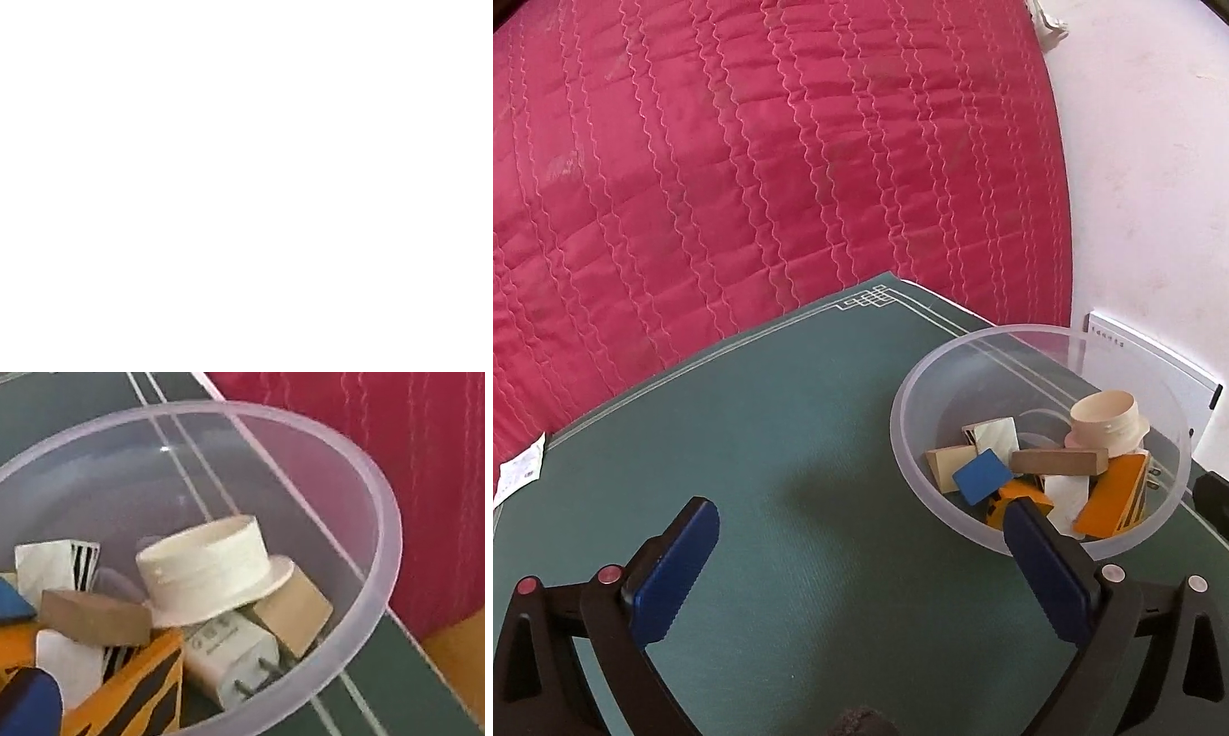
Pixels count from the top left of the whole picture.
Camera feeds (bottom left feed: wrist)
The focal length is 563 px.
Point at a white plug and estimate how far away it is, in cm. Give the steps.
Position in the image: (227, 653)
Endpoints: (196, 686), (256, 624)
Size in the image = √((256 - 196)² + (686 - 624)²) = 86 px
Actual size ≈ 3.1 cm
Depth = focal length · actual size / size in the image = 563 · 3.1 / 86 = 20.3 cm
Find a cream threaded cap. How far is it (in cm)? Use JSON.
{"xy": [209, 567], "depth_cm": 19.3}
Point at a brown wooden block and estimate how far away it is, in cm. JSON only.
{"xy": [95, 617], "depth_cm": 18.5}
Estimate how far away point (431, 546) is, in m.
0.91
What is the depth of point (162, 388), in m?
0.43
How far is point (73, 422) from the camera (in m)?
0.40
